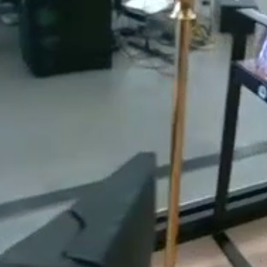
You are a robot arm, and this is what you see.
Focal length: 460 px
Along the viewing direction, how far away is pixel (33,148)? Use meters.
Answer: 1.79
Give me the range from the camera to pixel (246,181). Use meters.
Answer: 0.37
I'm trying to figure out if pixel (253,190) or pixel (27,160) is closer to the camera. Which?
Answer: pixel (253,190)
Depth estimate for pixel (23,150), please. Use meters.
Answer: 1.79
